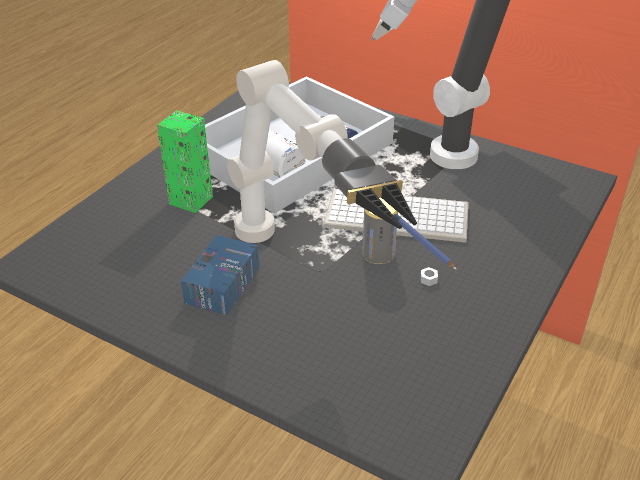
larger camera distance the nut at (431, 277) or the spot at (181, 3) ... The spot at (181, 3)
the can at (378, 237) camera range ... 152 centimetres
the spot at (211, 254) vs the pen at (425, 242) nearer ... The pen at (425, 242)
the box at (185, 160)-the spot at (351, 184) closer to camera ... The spot at (351, 184)
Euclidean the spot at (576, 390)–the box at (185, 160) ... 133 centimetres
